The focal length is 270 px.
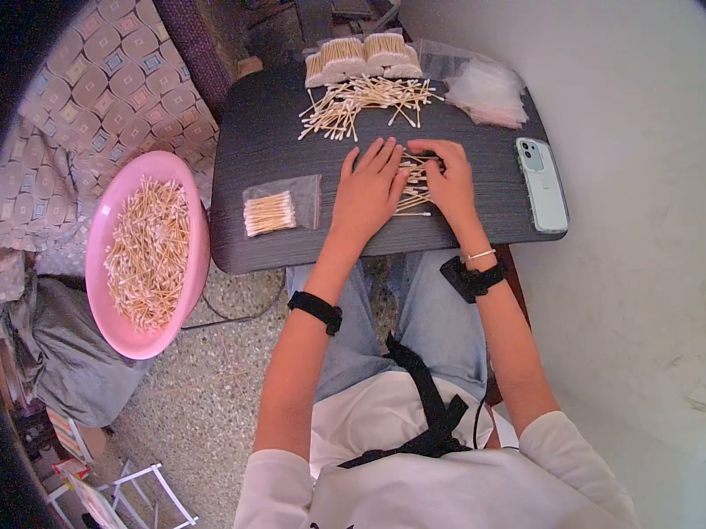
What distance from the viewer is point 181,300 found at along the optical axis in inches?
12.47

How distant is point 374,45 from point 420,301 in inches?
17.31

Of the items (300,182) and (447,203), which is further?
(300,182)

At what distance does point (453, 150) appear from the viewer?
1.062 feet

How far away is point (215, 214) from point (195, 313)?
64.7 centimetres

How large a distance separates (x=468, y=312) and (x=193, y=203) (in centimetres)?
44.3

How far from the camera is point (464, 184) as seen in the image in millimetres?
311

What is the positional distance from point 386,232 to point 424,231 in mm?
52

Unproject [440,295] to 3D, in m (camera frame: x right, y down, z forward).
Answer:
(0.133, 0.047, 0.398)

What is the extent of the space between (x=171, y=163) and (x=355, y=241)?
0.348 m

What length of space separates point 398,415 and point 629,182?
1.834 feet

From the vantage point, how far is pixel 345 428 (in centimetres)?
34.6

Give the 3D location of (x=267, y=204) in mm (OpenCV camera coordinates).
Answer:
(-118, -82, 354)

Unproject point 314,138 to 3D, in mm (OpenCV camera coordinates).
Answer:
(-62, -189, 375)

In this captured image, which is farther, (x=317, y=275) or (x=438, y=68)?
(x=438, y=68)

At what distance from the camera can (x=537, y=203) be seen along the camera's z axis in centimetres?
34.3

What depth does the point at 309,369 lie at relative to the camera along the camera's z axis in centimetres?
28.4

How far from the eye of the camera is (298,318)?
30.7 centimetres

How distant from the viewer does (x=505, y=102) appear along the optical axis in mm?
357

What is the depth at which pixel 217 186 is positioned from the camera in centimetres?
37.8
